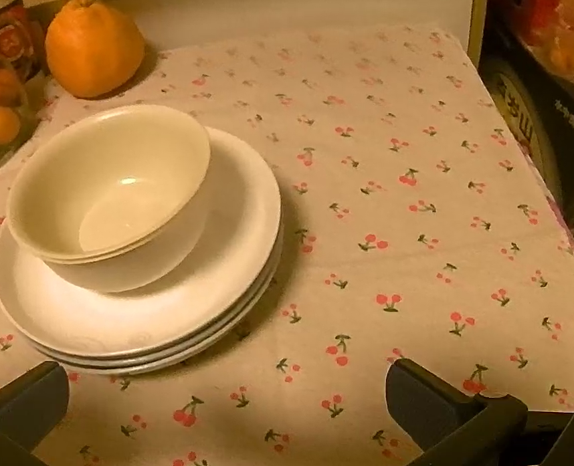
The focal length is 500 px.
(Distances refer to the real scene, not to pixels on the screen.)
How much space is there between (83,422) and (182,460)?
0.201 feet

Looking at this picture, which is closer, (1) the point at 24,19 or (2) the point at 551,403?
(2) the point at 551,403

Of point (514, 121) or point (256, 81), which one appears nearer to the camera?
point (256, 81)

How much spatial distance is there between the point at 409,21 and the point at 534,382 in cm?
42.4

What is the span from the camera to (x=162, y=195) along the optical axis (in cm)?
29.2

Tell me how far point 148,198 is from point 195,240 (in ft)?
0.180

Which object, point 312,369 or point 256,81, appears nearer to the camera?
point 312,369

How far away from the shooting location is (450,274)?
0.290 meters

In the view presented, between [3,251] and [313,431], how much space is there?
21.0cm

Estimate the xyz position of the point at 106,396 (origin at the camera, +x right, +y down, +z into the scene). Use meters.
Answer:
(-0.099, 0.091, 0.253)

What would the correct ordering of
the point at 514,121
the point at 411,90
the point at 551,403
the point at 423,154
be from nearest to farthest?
the point at 551,403 → the point at 423,154 → the point at 411,90 → the point at 514,121

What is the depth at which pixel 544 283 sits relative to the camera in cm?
27.8

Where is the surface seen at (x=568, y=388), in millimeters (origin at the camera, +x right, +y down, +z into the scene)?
(157, 83, 234)

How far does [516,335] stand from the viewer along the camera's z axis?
258 millimetres

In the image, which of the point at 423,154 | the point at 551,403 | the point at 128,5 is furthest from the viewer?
the point at 128,5

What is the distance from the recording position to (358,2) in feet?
1.642

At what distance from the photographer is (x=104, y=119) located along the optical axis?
28.3 cm

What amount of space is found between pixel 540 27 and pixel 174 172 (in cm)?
58.8

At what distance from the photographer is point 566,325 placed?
0.841 ft

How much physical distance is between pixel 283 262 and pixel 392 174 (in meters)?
0.108

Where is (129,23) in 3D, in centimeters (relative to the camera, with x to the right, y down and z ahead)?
(-14.5, -20.1, 42.8)

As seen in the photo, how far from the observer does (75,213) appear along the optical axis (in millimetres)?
283

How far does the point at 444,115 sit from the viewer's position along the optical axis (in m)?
0.387
